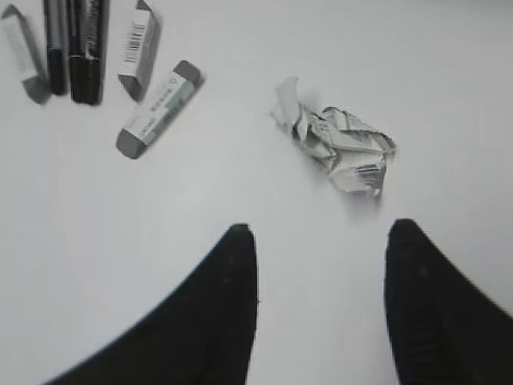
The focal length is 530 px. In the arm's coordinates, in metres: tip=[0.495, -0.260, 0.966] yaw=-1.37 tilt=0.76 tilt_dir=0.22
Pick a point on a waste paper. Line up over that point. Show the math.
Waste paper: pixel (338, 143)
Going straight down, the gripper lands at: (327, 307)
Offset right in the picture: about 0.008 m
Offset up in the picture: about 0.088 m
Picture right, in the arm's axes = (cos(yaw), sin(yaw)) = (cos(-1.37), sin(-1.37)) = (0.199, -0.980)
Picture up, in the arm's axes = (-sin(yaw), cos(yaw)) = (0.980, 0.199)
Move = offset right * picture right + offset up * picture up = 0.008 * (0.199, -0.980) + 0.088 * (0.980, 0.199) = (0.088, 0.010) m
Goal = tip + move = (0.495, -0.260) + (0.088, 0.010) = (0.583, -0.250) m
Distance to move = sqrt(0.088^2 + 0.010^2) = 0.089 m
Already lined up (within 0.02 m)? 0.089 >= 0.02, so no
